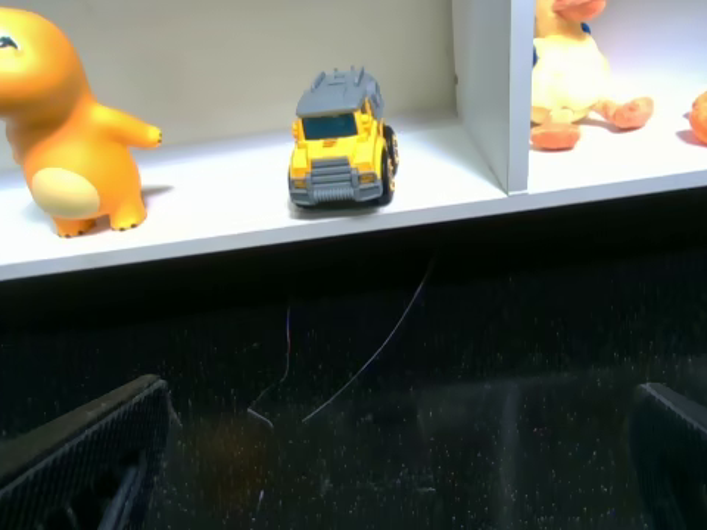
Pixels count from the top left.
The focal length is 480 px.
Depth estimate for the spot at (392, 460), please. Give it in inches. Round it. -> 10 in
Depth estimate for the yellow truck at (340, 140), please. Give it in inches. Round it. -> 11 in
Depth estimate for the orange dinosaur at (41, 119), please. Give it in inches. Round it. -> 11 in
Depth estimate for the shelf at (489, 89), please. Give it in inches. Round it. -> 12 in
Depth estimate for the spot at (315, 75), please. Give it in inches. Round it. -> 17 in
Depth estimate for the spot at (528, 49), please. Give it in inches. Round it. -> 10 in
